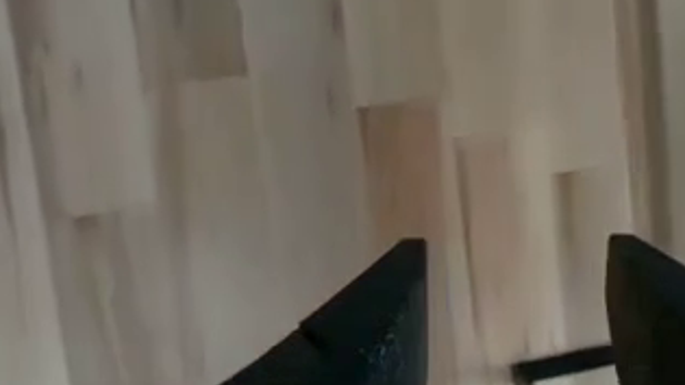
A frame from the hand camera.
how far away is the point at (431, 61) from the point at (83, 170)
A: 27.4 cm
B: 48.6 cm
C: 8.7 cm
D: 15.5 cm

D

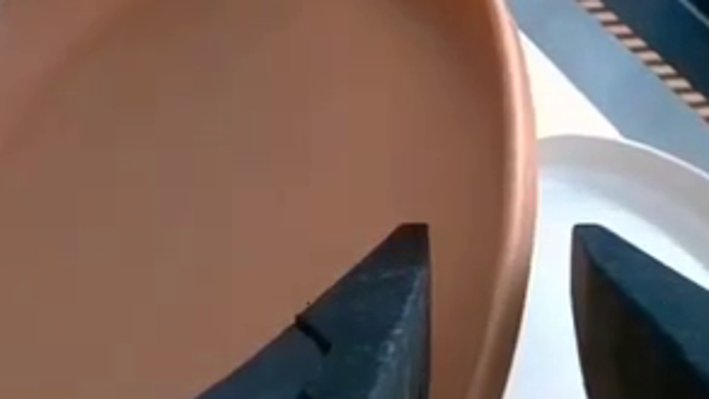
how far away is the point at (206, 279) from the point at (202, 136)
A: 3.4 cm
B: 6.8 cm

A

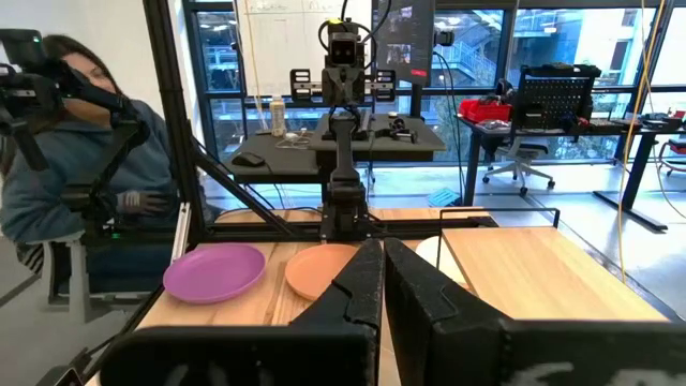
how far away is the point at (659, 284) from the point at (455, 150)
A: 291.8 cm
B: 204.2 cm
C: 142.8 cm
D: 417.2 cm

B

